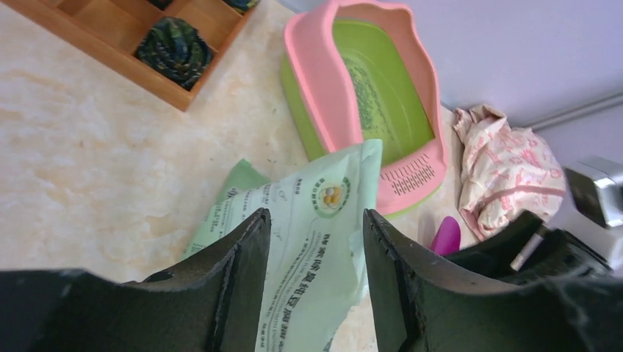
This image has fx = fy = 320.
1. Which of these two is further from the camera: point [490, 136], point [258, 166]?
Probably point [490, 136].
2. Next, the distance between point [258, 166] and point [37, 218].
About 27.4 cm apart.
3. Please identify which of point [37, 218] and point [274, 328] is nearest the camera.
I'd say point [274, 328].
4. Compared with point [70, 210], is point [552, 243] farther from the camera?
No.
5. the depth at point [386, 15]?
57.8 cm from the camera.
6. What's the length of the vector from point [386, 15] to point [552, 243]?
Estimated: 48.8 cm.
